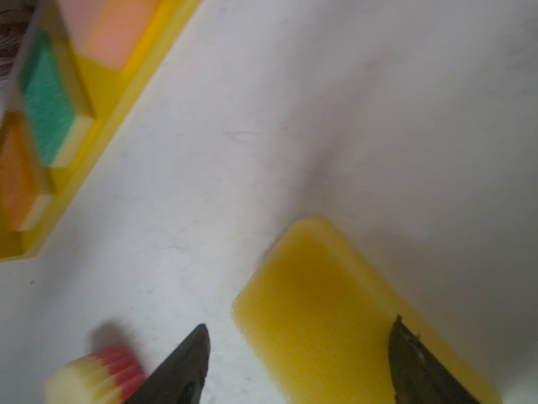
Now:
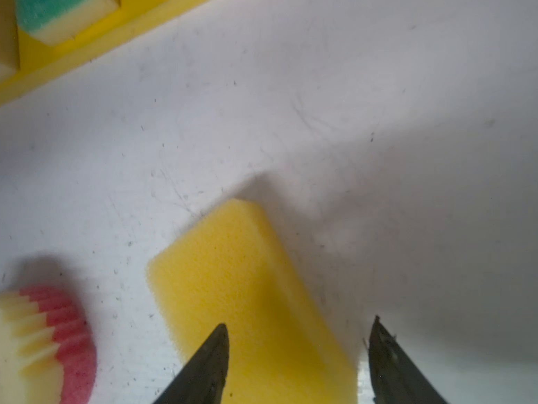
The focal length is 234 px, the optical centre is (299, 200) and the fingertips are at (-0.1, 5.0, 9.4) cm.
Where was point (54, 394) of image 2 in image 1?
out of view
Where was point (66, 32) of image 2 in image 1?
[71, 154]
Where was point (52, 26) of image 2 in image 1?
[61, 154]
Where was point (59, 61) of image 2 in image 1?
[75, 175]
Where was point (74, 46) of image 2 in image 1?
[79, 161]
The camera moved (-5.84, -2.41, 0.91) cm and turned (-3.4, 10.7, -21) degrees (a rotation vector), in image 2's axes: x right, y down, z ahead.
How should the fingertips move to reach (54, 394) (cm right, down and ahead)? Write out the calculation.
In image 1: out of view, so can't triangulate
Estimated depth: about 14.2 cm
Right of the camera: about -14.9 cm
Down from the camera: about 11.0 cm
From the fingertips = (right, down, depth) - fingertips = (-14.9, 11.0, 14.2) - (-0.1, 5.0, 9.4) = (-14.8, 6.0, 4.8) cm
If I closed now, would that point be between the fingertips? no
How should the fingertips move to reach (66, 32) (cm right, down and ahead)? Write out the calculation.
In image 1: (71, 154)
Lens distortion: small
Without the rotation = (71, 154) rotated by (3.4, -10.7, 21) degrees = (5, 17)
Parallax in x = 5 - 66 = -61 px
Pixels from centre = 5 - 299 = -294 px
Depth = (focal length * move right - pixels from centre * move ahead) / parallax = (234 * (-5.84) - (-294) * 0.91) / (-61) = (-1366.56 - (-267.54)) / (-61) = -1099.02 / (-61) = 18.0 cm
Right of the camera: about -18.0 cm
Down from the camera: about -12.1 cm
From the fingertips = (right, down, depth) - fingertips = (-18.0, -12.1, 18.0) - (-0.1, 5.0, 9.4) = (-17.9, -17.1, 8.6) cm
If I closed now, would that point be between the fingertips? no
